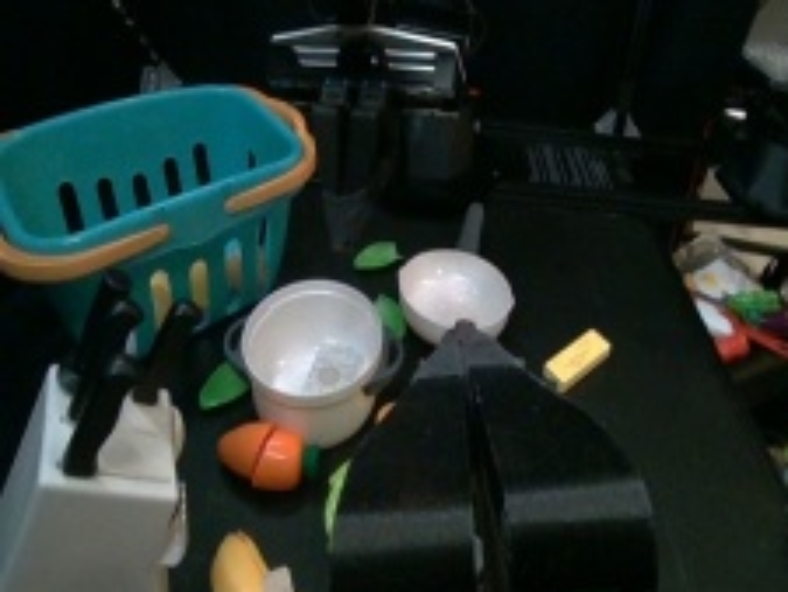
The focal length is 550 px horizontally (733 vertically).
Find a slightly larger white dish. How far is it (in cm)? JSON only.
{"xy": [313, 352], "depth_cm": 48.1}
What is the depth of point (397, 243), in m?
0.637
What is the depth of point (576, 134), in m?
0.877
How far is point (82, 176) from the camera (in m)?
0.489
